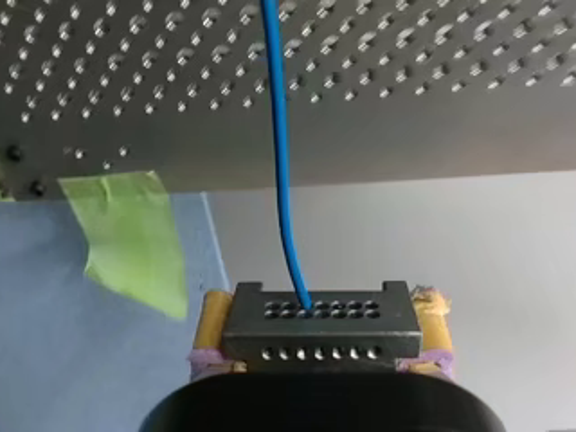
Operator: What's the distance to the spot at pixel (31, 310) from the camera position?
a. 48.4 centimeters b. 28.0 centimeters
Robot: a
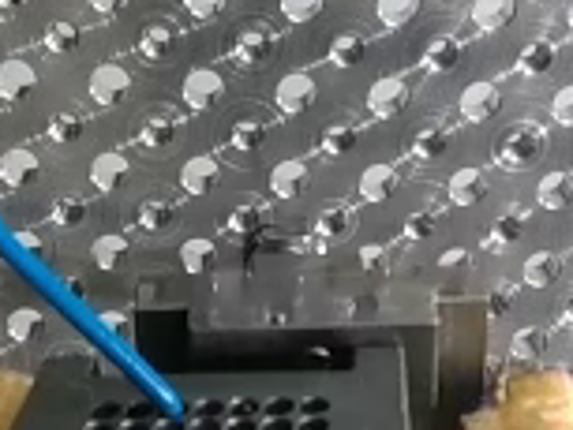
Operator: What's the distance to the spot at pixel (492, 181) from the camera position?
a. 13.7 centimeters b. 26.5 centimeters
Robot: b
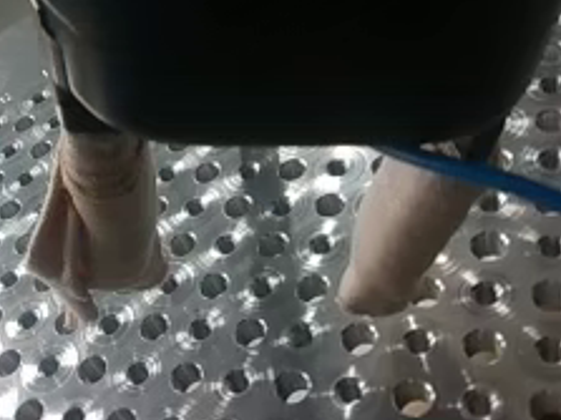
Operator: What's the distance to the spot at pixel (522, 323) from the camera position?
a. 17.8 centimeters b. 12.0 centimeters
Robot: a
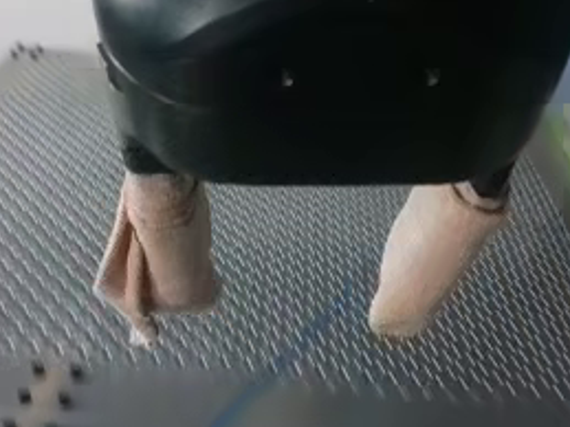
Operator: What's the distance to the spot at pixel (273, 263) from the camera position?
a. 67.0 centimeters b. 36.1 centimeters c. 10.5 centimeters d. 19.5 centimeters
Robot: a
